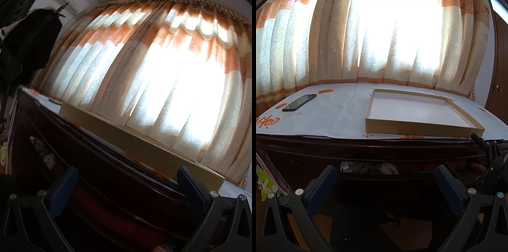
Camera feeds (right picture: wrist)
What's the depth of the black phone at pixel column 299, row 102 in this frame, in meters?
Maybe 0.325 meters.
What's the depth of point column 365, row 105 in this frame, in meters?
Maybe 0.319 meters.
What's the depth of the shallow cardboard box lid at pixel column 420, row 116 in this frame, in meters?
Maybe 0.281 meters.
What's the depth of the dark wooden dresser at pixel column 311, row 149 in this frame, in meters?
Maybe 0.191 meters.
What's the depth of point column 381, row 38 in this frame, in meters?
Maybe 0.488 meters.
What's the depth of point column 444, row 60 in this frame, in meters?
Maybe 0.539 meters.
